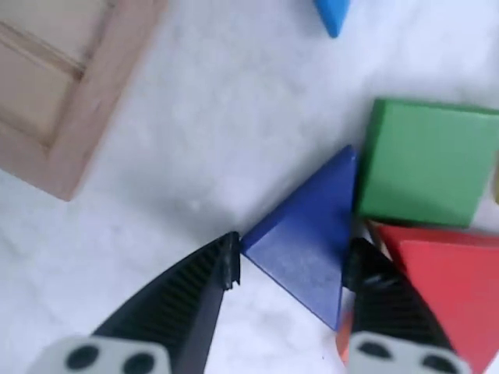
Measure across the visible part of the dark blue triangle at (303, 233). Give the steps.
Real size ≈ 2.9 cm
Opposite edges: (253, 227), (348, 239)
Size in pixels = √((348 − 253)² + (239 − 227)²) = 96 px
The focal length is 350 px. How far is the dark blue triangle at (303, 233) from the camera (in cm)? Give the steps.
Distance from the camera = focal length × real size ÷ size in pixels = 350 × 2.9 ÷ 96 = 10.6 cm
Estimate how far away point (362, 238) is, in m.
0.110
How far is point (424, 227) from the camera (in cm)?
10.7
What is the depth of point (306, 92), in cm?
9.8
